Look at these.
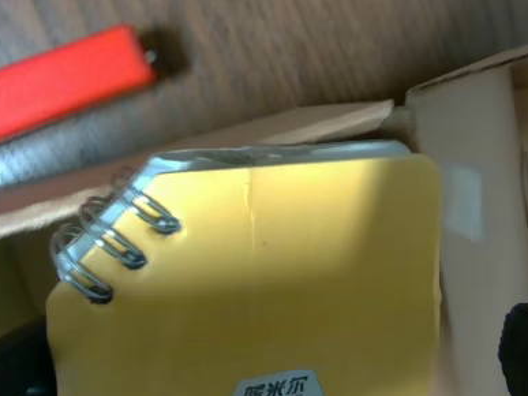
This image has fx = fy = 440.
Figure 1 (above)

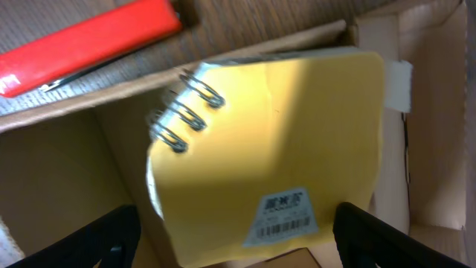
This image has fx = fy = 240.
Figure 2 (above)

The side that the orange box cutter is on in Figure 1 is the left.
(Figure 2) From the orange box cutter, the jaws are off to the right as seen in the photo.
